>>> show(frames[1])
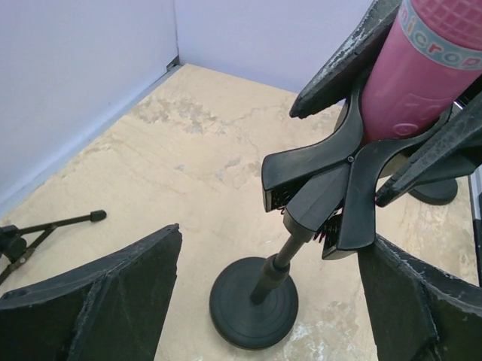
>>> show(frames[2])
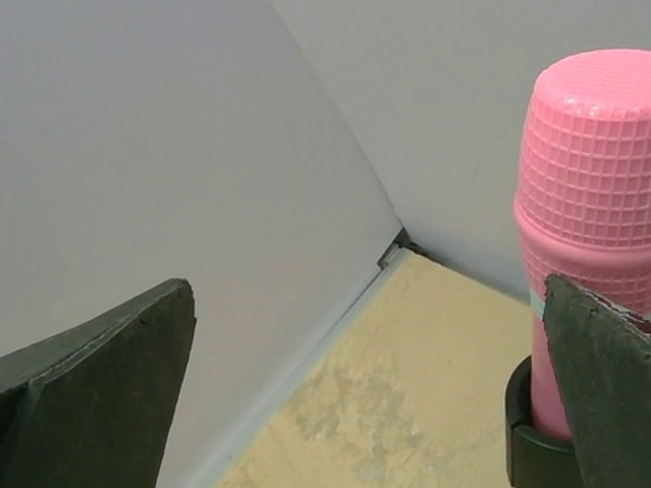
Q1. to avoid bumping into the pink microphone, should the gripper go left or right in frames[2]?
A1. Left.

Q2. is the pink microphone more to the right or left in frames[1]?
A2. Right.

